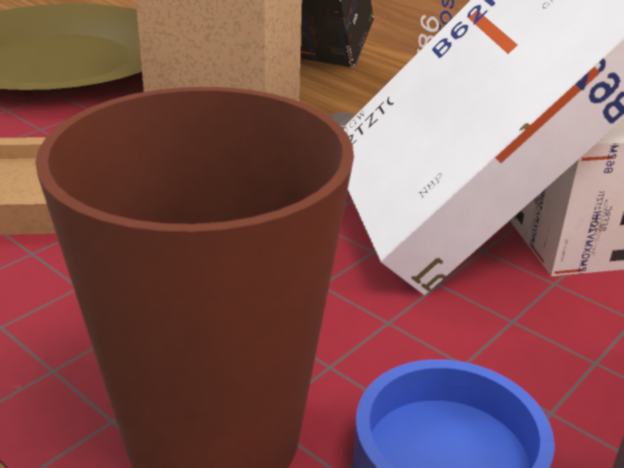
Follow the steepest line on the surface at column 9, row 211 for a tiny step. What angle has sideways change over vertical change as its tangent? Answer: 0°.
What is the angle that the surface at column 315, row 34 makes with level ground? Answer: 58°.
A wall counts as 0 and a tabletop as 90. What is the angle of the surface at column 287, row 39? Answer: 0°.
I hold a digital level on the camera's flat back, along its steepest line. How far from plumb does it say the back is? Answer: 33°.
